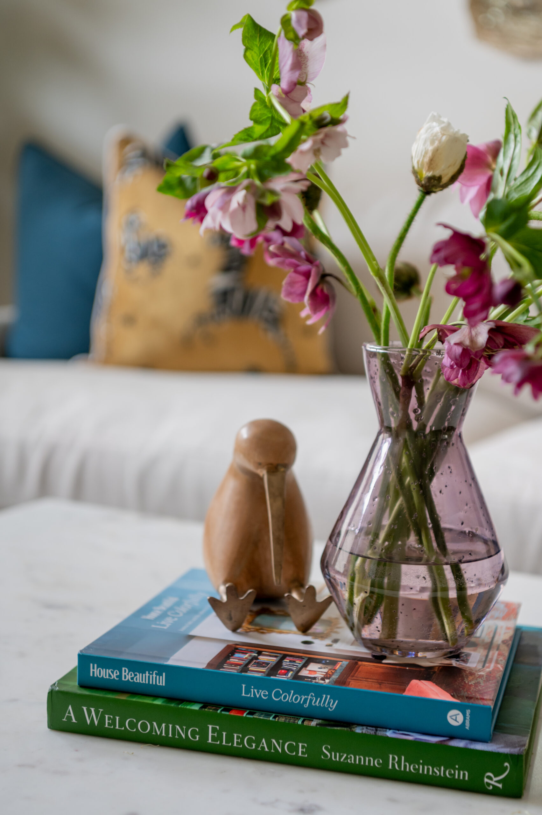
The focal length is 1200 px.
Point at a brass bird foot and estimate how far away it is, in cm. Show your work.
Pixel: (232, 605)
Edge pixels: (220, 621), (251, 588)
Size in the image = √((251 − 220)² + (621 − 588)²) = 45 px
True size ≈ 3.1 cm
Distance from the camera = focal length × true size / size in the image = 1200 × 3.1 / 45 = 82.7 cm
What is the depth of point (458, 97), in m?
2.254
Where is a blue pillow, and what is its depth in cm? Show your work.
Pixel: (58, 254)
Edge pixels: (38, 358), (74, 169)
Size in the image = √((74 − 38)² + (358 − 169)²) = 192 px
True size ≈ 35.8 cm
Distance from the camera = focal length × true size / size in the image = 1200 × 35.8 / 192 = 223.8 cm
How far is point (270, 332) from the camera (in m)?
1.906
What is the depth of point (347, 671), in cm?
77.0
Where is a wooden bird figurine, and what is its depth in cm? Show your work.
Pixel: (260, 530)
Edge pixels: (242, 623), (258, 419)
Size in the image = √((258 − 242)² + (623 − 419)²) = 205 px
True size ≈ 14.8 cm
Distance from the camera = focal length × true size / size in the image = 1200 × 14.8 / 205 = 86.6 cm
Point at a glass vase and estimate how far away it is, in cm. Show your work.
Pixel: (414, 518)
Edge pixels: (414, 350), (414, 655)
Size in the image = 655 − 350 = 305 px
True size ≈ 19.5 cm
Distance from the camera = focal length × true size / size in the image = 1200 × 19.5 / 305 = 76.7 cm
